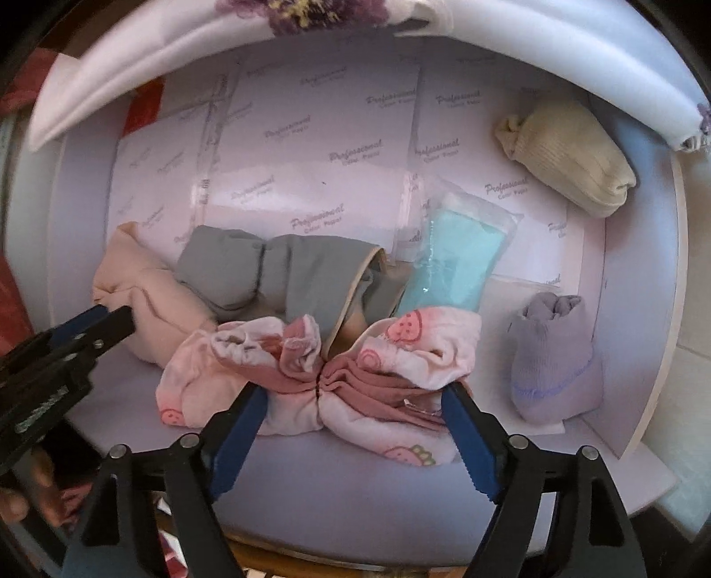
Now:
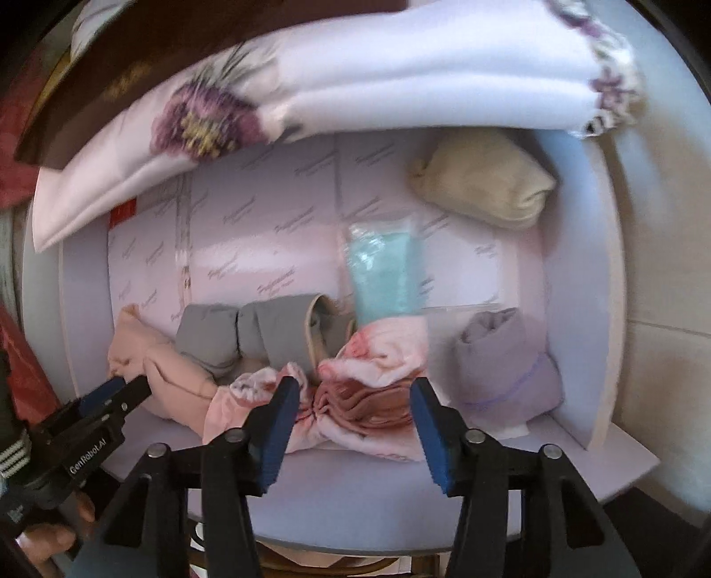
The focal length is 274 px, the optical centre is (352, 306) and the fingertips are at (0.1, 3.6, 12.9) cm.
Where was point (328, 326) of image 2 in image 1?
[375, 286]
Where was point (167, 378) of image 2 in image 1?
[158, 312]
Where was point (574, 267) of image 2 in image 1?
[637, 269]
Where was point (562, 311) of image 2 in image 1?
[615, 312]
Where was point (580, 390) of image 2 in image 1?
[622, 396]
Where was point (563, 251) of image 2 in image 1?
[627, 251]
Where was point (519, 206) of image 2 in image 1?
[612, 191]
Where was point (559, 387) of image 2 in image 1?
[602, 390]
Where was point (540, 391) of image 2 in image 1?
[586, 390]
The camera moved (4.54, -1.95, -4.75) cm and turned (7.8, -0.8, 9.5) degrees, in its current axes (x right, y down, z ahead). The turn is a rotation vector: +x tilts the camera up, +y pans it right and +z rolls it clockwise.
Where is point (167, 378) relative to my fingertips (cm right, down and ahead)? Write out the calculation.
Same point in image 1: (158, 312)
Lens distortion: too large to triangulate
Depth by eye: about 22.8 cm
Right of the camera: about -19.1 cm
Down from the camera: about 7.5 cm
Offset = (right, down, depth) - fingertips = (-19.1, 7.5, 22.8) - (0.1, 3.6, 12.9) = (-19.2, 3.9, 9.9) cm
Between the fingers? no
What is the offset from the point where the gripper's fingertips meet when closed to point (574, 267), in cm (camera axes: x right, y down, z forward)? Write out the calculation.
Same point in image 1: (637, 269)
Lens distortion: too large to triangulate
Depth by eye: about 18.9 cm
Right of the camera: about 20.6 cm
Down from the camera: about -3.5 cm
Offset = (right, down, depth) - fingertips = (20.6, -3.5, 18.9) - (0.1, 3.6, 12.9) = (20.5, -7.1, 6.0) cm
Between the fingers? no
